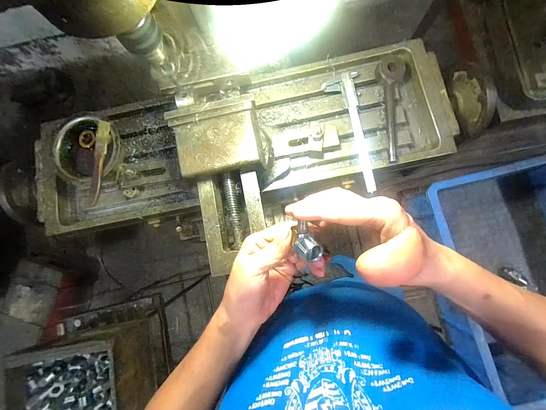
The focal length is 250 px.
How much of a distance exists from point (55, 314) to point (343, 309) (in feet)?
5.214

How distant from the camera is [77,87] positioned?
145.8 centimetres

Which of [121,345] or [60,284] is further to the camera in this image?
[60,284]

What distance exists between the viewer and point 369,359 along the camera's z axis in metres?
0.232

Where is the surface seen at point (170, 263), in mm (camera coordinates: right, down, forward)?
(-576, 327, 1423)

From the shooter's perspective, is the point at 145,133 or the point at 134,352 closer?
the point at 145,133

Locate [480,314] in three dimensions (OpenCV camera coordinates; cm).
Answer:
(19.1, 10.1, 23.3)

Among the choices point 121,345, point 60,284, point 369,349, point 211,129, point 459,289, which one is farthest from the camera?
point 60,284

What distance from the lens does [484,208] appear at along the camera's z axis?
586 mm

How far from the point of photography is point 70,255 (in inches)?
51.01

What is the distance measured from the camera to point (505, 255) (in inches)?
22.27

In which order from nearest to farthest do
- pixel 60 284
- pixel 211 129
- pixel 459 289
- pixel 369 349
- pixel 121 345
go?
pixel 459 289 < pixel 369 349 < pixel 211 129 < pixel 121 345 < pixel 60 284

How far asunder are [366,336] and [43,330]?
1.681 m

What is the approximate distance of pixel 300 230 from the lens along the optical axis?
24.8 centimetres

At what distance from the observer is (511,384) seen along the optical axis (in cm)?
46.3

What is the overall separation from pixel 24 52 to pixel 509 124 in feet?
8.708

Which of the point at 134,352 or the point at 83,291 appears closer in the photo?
the point at 134,352

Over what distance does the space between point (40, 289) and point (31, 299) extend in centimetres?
5.2

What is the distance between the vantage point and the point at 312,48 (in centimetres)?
49.9

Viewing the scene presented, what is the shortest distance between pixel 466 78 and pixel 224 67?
487 mm

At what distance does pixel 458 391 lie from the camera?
0.193 metres

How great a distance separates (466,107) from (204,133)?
0.524m

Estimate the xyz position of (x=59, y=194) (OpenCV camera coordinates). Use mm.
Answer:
(-440, -22, 522)
